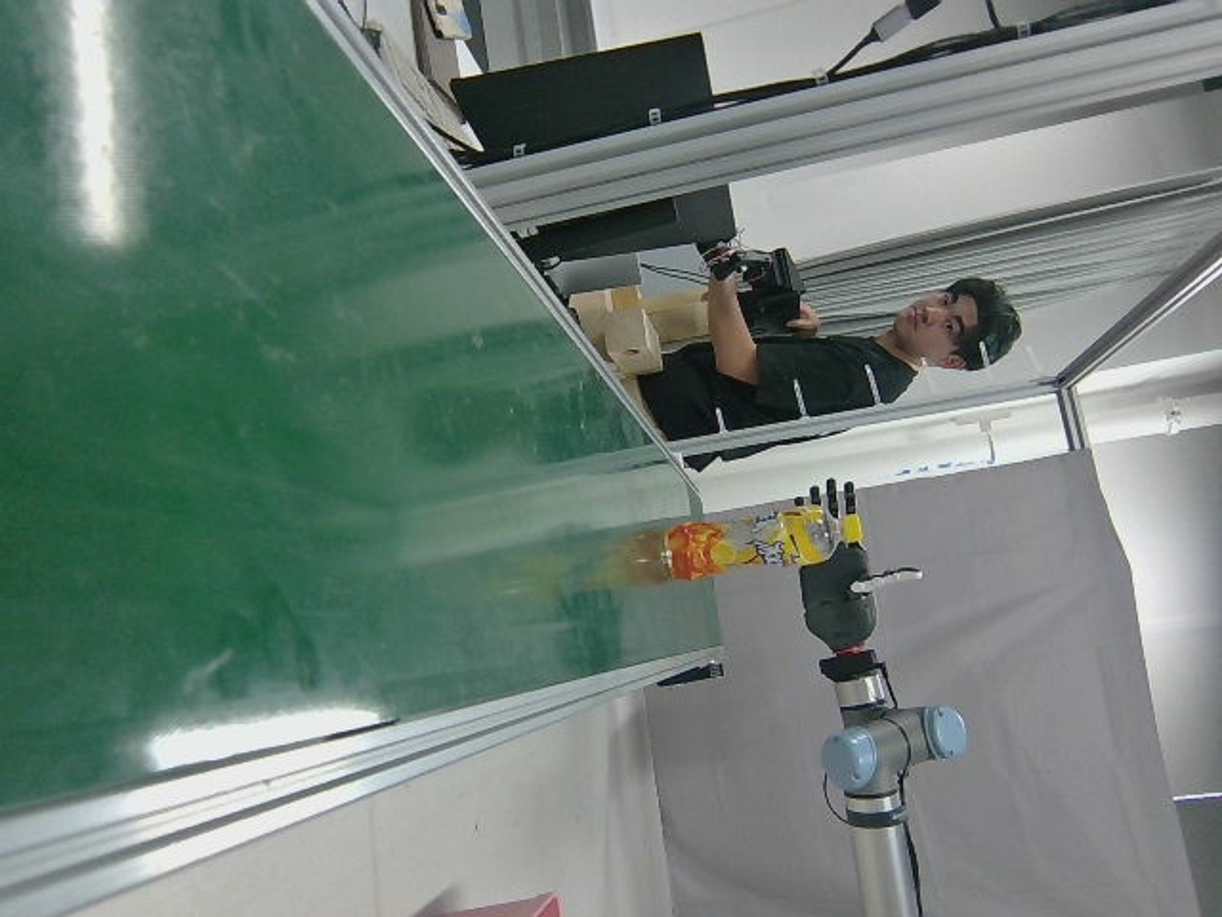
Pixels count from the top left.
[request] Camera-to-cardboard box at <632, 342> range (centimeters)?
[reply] about 197.0 cm
